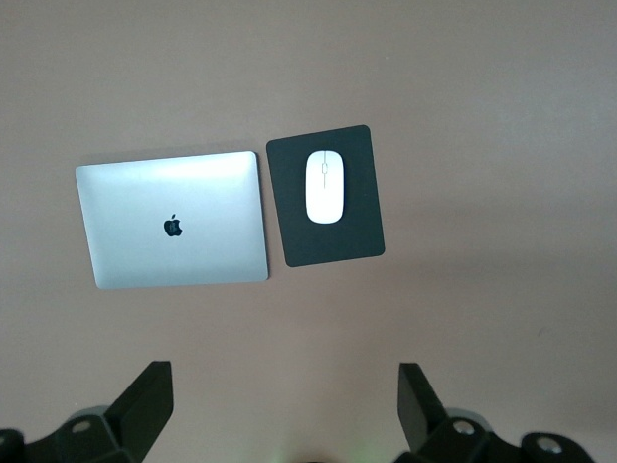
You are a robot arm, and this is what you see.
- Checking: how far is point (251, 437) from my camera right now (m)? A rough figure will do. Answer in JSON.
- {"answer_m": 0.70}
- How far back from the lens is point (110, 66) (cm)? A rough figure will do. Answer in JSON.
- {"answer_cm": 60}
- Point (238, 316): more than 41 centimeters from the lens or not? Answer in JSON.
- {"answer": true}
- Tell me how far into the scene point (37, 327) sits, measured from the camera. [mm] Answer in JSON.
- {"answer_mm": 685}
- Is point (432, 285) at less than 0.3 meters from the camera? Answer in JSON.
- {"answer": false}
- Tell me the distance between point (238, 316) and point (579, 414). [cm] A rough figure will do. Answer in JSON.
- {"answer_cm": 61}
